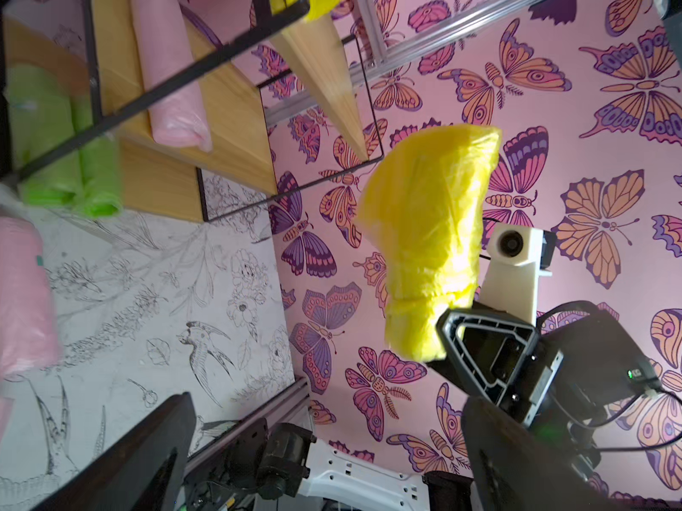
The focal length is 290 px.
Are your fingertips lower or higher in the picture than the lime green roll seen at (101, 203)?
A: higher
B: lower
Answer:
B
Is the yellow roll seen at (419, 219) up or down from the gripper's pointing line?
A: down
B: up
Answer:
B
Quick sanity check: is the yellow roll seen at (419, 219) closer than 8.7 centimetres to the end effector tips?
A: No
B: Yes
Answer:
A
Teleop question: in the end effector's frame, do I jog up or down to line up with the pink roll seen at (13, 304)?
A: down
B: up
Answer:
A
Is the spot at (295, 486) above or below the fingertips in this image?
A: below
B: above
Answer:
A
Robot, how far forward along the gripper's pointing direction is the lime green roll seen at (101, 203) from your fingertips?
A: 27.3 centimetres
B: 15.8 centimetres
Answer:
A
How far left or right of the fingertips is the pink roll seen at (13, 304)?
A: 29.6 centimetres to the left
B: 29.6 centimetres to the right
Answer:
A
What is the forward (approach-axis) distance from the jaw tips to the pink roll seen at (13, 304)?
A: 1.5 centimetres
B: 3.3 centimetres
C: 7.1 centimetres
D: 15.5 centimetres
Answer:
D
